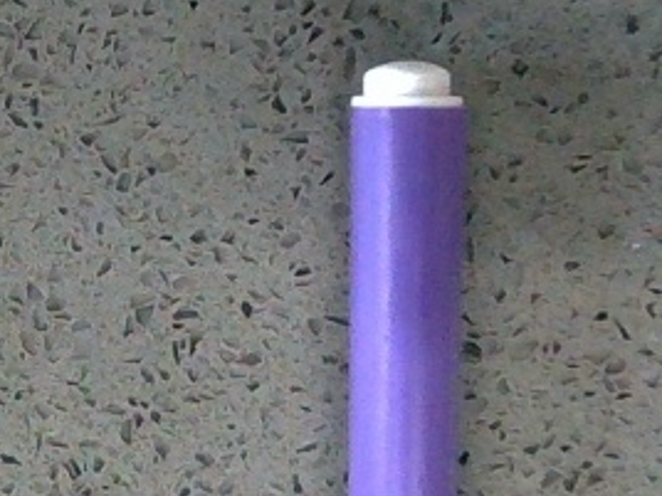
A string stretched from the point at column 458, row 178 to the point at column 169, row 262 would measure 4.4 cm.
From the lens, the point at column 537, row 324 is about 15.0 cm away.
The camera depth at the point at column 561, row 104 is 14.6 cm.
By my estimate, the point at column 146, row 62 is 14.2 cm from the camera.
Measured from the camera, the point at column 95, row 183 is 14.4 cm away.
